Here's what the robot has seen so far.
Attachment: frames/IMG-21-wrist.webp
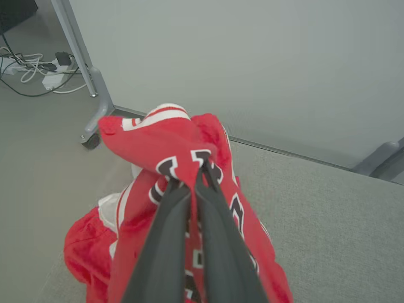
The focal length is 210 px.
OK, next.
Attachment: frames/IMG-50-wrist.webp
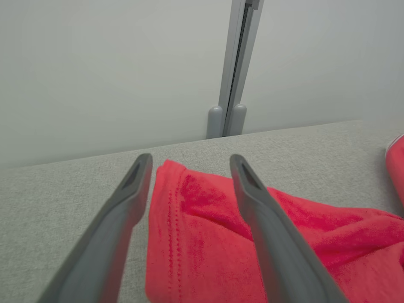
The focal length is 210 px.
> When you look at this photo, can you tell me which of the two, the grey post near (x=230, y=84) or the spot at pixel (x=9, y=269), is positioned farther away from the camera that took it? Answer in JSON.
{"estimate": "grey post near (x=230, y=84)"}
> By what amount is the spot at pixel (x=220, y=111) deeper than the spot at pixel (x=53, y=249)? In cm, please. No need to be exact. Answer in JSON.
{"estimate_cm": 39}
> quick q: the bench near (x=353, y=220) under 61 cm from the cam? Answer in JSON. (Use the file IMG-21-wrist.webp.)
{"estimate": true}
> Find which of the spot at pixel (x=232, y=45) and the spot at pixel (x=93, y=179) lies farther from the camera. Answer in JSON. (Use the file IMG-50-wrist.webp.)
{"estimate": "spot at pixel (x=232, y=45)"}
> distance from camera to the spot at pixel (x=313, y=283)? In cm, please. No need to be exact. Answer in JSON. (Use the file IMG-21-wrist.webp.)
{"estimate_cm": 26}
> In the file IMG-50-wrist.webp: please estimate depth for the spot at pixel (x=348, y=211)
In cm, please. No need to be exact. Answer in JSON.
{"estimate_cm": 20}
